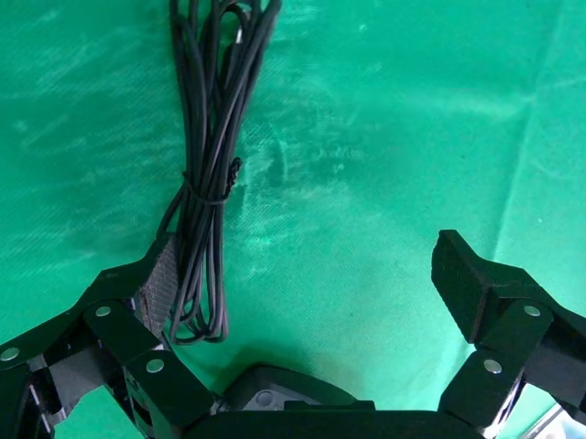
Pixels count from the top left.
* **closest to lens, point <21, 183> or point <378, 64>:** point <21, 183>
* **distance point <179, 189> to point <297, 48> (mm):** 77
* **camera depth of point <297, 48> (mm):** 165
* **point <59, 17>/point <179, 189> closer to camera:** point <59, 17>
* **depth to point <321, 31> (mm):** 166
